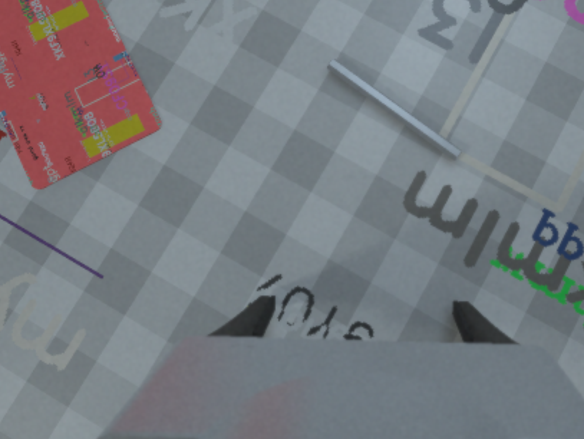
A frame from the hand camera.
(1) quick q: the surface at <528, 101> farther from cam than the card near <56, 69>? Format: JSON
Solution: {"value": false}
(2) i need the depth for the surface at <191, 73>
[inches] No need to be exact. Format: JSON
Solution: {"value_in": 7}
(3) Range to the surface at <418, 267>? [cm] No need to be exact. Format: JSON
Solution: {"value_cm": 16}
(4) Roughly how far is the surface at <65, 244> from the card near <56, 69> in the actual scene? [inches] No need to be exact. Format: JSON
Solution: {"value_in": 3}
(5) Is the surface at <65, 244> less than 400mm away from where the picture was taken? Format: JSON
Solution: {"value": true}
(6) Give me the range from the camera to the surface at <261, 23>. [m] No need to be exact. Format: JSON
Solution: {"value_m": 0.18}
